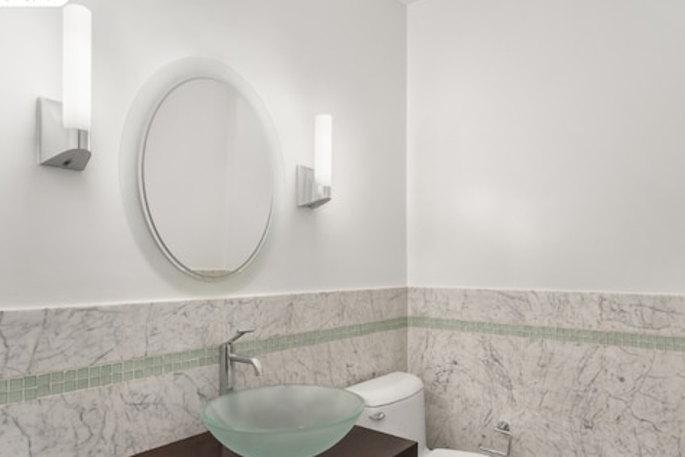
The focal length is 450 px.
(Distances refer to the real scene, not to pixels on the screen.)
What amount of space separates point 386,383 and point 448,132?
1.23 m

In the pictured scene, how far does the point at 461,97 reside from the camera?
2190 millimetres

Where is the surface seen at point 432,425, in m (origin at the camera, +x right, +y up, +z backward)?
(0.44, -0.96, -2.11)

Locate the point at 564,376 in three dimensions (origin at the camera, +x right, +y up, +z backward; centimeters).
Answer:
(91, -61, -176)

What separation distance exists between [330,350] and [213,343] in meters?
0.54

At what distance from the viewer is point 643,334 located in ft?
5.26

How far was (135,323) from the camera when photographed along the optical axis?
1.23 m

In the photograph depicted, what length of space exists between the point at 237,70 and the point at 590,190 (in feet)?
4.67

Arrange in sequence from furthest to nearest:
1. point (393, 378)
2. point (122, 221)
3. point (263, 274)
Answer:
1. point (393, 378)
2. point (263, 274)
3. point (122, 221)

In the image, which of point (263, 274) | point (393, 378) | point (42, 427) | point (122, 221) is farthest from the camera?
point (393, 378)

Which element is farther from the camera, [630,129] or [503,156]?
[503,156]

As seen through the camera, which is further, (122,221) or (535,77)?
(535,77)

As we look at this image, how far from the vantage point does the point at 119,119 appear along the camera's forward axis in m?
1.27

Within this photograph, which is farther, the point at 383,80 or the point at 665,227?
the point at 383,80

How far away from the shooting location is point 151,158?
4.34ft

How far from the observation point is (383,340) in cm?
207

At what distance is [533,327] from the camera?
1857 mm

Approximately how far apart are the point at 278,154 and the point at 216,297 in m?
0.57

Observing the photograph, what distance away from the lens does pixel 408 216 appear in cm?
233

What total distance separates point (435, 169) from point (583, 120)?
0.69 metres

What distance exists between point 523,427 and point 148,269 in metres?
1.60

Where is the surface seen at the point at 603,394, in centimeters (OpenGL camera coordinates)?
(102, -65, -166)

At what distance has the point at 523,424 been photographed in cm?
184
